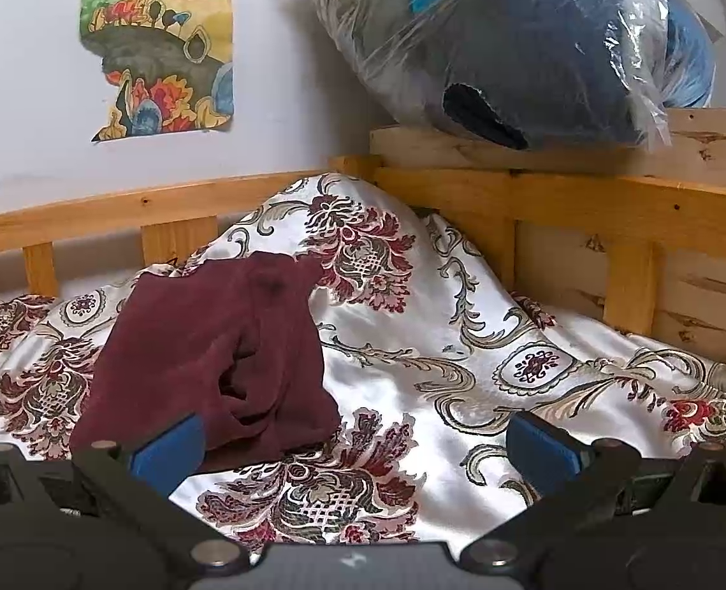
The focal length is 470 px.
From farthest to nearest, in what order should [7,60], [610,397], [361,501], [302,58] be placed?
[302,58] → [7,60] → [361,501] → [610,397]

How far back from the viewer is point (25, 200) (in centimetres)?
59.5

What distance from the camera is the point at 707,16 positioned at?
118.3 cm

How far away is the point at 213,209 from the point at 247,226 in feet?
0.33

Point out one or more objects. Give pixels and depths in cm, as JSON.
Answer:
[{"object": "bedspread", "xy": [510, 344], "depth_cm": 39.7}]

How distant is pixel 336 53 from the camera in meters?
0.78

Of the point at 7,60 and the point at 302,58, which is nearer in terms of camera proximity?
the point at 7,60

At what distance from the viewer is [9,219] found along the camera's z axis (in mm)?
540

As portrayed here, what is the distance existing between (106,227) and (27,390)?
296mm

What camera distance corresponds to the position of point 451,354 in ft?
1.43

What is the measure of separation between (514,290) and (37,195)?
2.316 feet

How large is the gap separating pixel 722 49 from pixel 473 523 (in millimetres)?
2258

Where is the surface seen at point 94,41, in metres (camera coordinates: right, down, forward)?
(-0.427, -0.408, 0.587)

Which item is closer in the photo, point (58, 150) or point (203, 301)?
point (203, 301)

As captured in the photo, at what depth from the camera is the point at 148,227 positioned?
64.2cm

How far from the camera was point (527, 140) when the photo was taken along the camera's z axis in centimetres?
39.4

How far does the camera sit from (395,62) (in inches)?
20.49

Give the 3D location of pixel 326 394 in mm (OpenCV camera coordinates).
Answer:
(-29, 78, 364)
